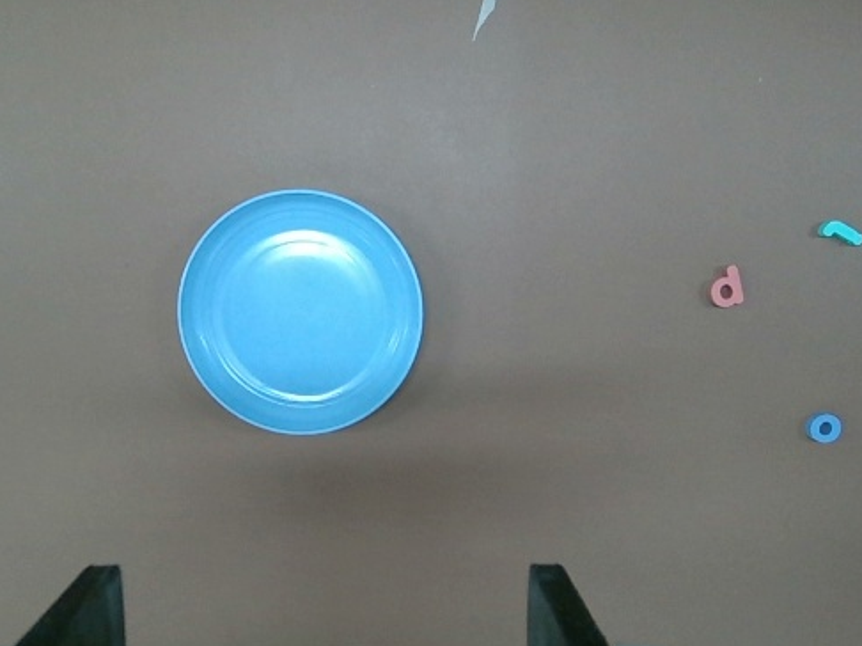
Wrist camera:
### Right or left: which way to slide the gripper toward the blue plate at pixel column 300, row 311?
Left, that's it.

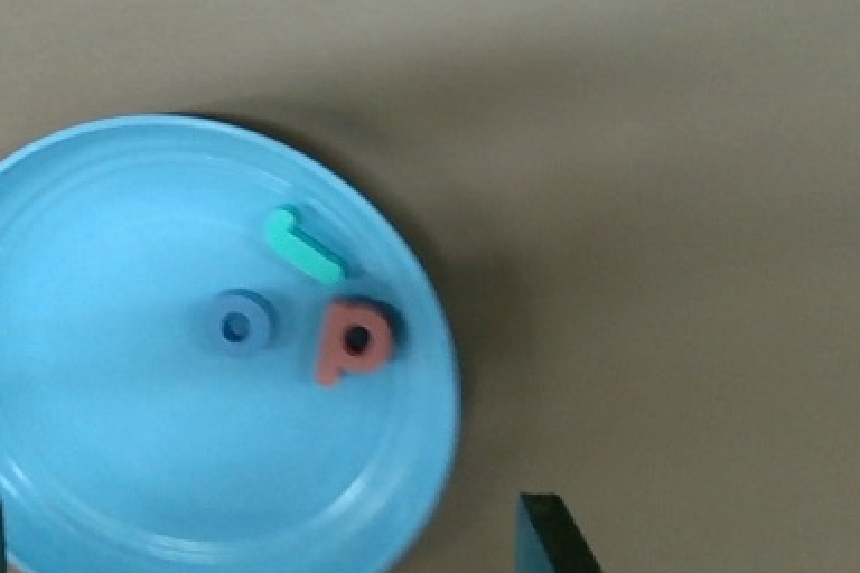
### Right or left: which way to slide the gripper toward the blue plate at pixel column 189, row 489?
Left, that's it.

